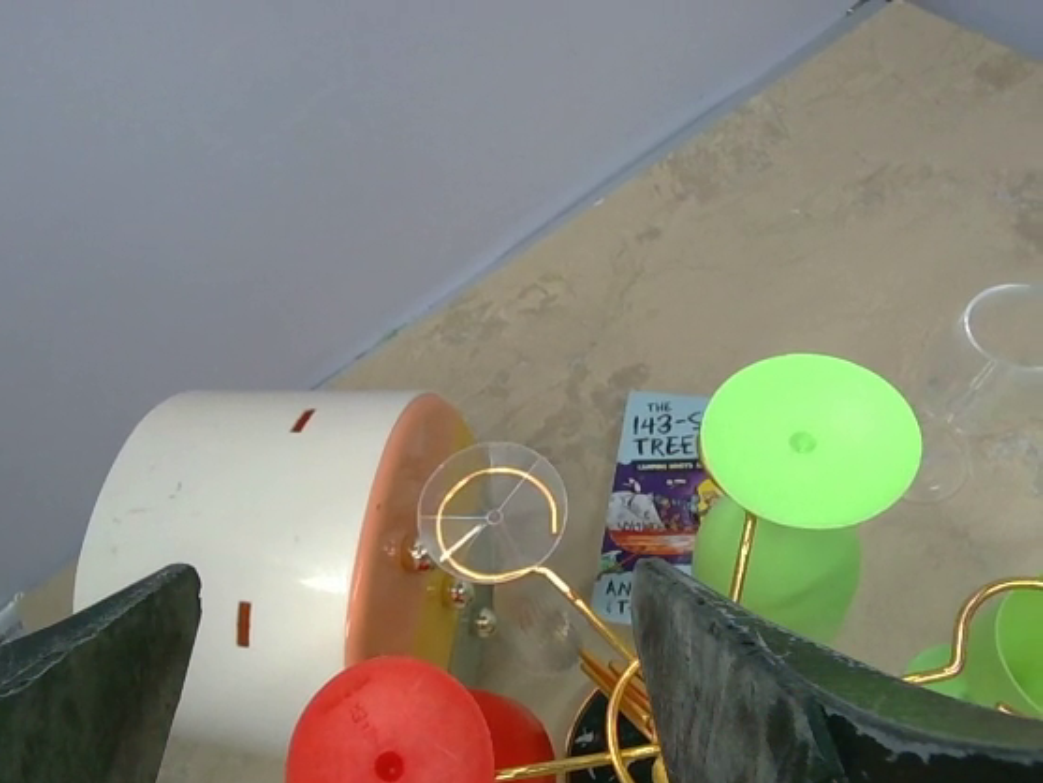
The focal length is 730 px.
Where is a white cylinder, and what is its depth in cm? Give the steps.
Position in the image: (283, 495)
Endpoints: (231, 743), (293, 395)
Size in the image = sqrt((293 - 231)**2 + (743 - 395)**2) = 353 px
True size ~ 19.6 cm
Distance from the camera = focal length * true size / size in the image = 730 * 19.6 / 353 = 40.5 cm
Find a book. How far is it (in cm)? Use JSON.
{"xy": [661, 491], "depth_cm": 57.2}
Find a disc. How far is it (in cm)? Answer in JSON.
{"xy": [811, 441], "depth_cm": 27.1}
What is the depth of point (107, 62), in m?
0.445
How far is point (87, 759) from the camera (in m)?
0.101
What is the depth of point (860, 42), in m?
0.763
